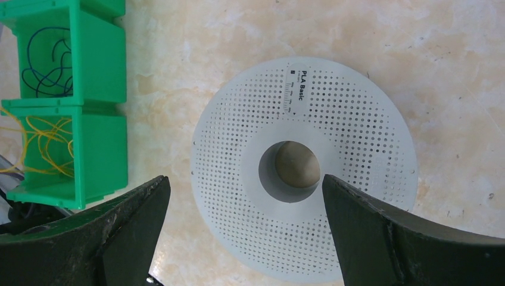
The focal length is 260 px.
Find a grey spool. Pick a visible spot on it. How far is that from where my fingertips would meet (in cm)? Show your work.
Where the fingertips would meet: at (245, 180), depth ≈ 14.9 cm
Grey spool: at (300, 99), depth ≈ 21.9 cm
Ahead = object depth - fingertip depth = 21.9 - 14.9 = 7.0 cm
Right of the fingertips ≈ 4.5 cm
Down from the fingertips ≈ -5.9 cm
Distance = √(ahead² + right² + down²) = √(7.0² + 4.5² + (-5.9)²) = 10.2 cm
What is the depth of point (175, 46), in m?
0.334
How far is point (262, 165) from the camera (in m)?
0.247
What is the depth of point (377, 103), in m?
0.201
